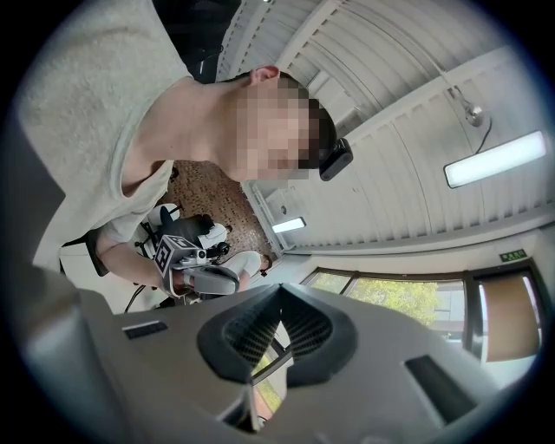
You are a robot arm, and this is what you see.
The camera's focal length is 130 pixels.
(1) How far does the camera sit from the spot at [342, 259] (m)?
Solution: 2.1 m
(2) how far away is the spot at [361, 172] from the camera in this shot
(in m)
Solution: 1.5 m
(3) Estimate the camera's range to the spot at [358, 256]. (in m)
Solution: 1.9 m
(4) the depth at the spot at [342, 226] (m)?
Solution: 2.2 m
